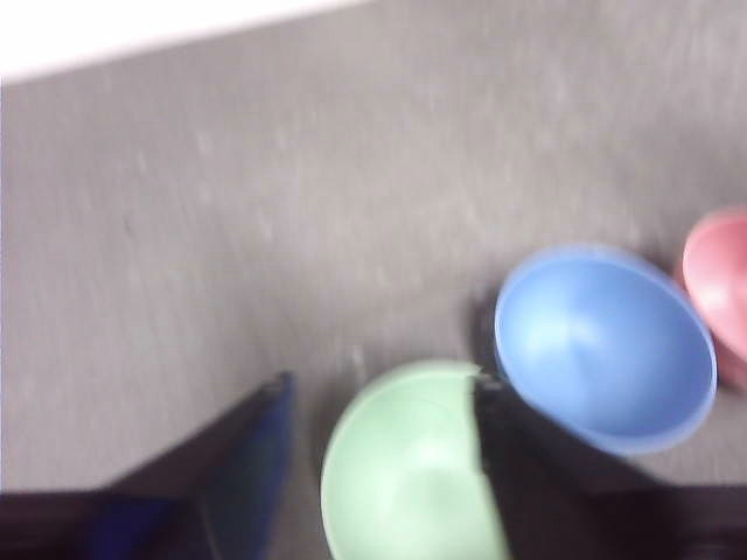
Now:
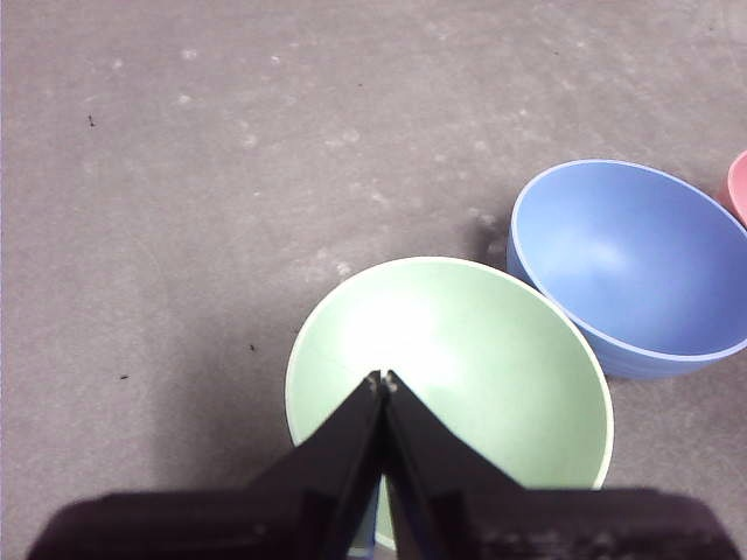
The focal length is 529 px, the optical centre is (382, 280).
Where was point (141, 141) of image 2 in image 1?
[173, 241]
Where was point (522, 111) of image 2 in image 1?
[507, 180]
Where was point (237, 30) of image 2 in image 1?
[246, 114]
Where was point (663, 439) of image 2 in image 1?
hidden
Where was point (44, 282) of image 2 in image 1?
[108, 387]
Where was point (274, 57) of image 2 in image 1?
[282, 141]
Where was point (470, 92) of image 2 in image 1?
[460, 164]
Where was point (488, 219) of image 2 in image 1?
[480, 296]
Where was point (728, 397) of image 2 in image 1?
[687, 456]
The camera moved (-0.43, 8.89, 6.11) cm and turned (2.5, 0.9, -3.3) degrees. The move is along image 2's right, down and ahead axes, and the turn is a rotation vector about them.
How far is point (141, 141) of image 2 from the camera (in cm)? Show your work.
Match in image 1: (173, 241)
Lens distortion: small
Corrected for the turn = (173, 241) rotated by (-2.5, -0.9, 3.3) degrees = (166, 252)
Parallax in y = 252 - 141 = 111 px
Pixels from centre = 252 - 280 = -28 px
Depth = (focal length * move down - pixels from centre * move ahead) / parallax = (529 * 8.89 - (-28) * 6.11) / 111 = (4702.81 - (-171.08)) / 111 = 4873.89 / 111 = 43.9 cm
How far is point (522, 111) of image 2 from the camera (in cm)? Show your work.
Match in image 1: (507, 180)
Lens distortion: small
Corrected for the turn = (507, 180) rotated by (-2.5, -0.9, 3.3) degrees = (502, 211)
Parallax in y = 211 - 111 = 100 px
Pixels from centre = 211 - 280 = -69 px
Depth = (focal length * move down - pixels from centre * move ahead) / parallax = (529 * 8.89 - (-69) * 6.11) / 100 = (4702.81 - (-421.59)) / 100 = 5124.4 / 100 = 51.2 cm
